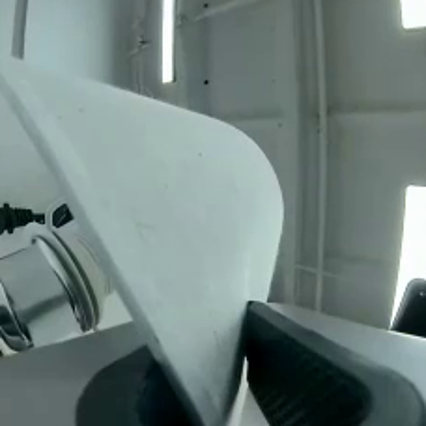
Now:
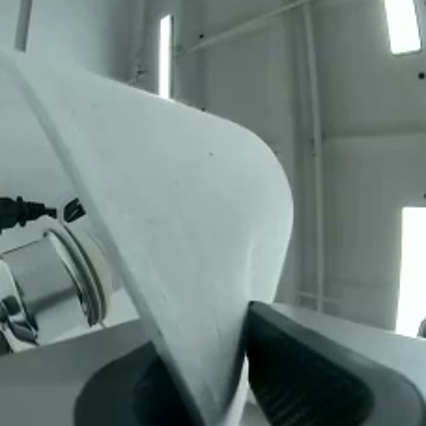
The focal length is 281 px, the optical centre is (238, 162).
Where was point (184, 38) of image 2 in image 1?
[187, 7]
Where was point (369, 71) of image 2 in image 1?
[378, 46]
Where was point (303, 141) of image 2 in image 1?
[308, 115]
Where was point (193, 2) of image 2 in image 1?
out of view
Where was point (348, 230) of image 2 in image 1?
[350, 206]
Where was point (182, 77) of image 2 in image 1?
[185, 47]
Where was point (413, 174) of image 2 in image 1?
[418, 153]
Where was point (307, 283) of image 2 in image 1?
[307, 257]
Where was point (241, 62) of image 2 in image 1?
[247, 33]
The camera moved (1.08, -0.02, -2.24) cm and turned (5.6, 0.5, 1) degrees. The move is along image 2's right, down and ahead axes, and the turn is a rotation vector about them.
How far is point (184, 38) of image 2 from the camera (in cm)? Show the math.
Match in image 1: (187, 7)
Lens distortion: too large to triangulate
Estimated depth ≈ 372.2 cm
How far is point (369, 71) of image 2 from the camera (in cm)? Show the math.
Match in image 1: (378, 46)
Lens distortion: too large to triangulate
Estimated depth ≈ 257.7 cm
